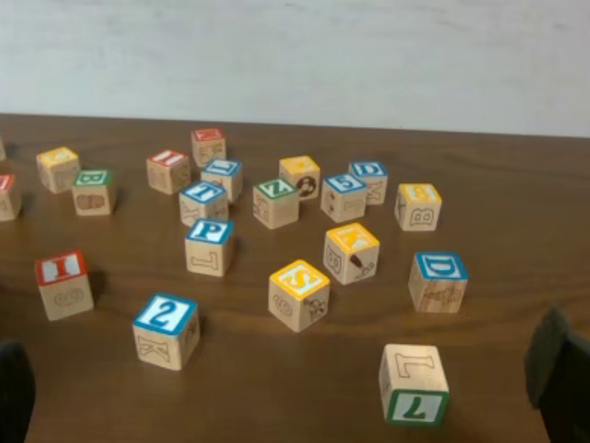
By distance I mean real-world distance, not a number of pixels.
Input: From the spot at pixel (x=203, y=349), how far is the spot at pixel (x=8, y=392)? No need to be exact.
Output: about 23cm
Input: Estimate the camera's range to the spot at pixel (x=495, y=442). No need to be exact.
Output: about 27cm
Input: Is the spot at pixel (x=507, y=223) nearer to the camera than the spot at pixel (x=203, y=349), or the other way round?
Output: the spot at pixel (x=203, y=349)
Input: Would the spot at pixel (x=543, y=88) be more than 30cm from the camera in this shot?
Output: yes
Input: Calculate the distance from the spot at pixel (x=495, y=442) to the spot at pixel (x=486, y=87). No need to be exact.
Output: about 42cm
Input: Not the pixel distance, the real one: how far is the spot at pixel (x=507, y=223) from the spot at pixel (x=543, y=88)? No need to be exact.
Output: about 22cm
